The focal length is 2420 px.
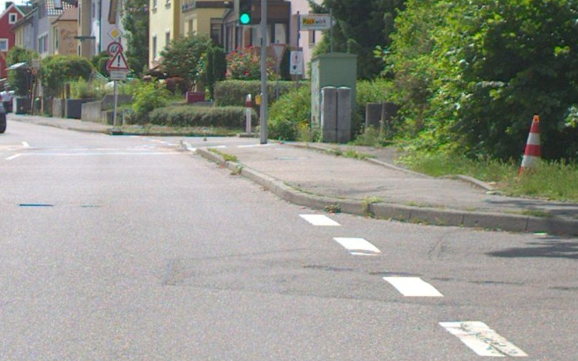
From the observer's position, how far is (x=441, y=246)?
19.8 metres

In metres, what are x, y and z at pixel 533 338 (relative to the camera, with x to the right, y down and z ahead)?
(1.34, 0.86, 13.52)

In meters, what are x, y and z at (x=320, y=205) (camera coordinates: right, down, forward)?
(0.32, 0.25, 24.74)

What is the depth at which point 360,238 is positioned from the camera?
20569mm

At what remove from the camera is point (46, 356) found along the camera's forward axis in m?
12.3

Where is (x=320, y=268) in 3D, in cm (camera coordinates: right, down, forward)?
(23, 63, 1773)

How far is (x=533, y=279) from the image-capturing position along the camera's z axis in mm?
17069

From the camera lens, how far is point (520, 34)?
29655 mm

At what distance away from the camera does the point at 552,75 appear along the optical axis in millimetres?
29479

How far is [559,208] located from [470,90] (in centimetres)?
935

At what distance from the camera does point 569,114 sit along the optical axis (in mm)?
29238

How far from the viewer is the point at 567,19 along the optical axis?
29969 millimetres

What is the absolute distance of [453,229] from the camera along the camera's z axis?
2163 cm

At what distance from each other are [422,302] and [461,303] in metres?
0.28
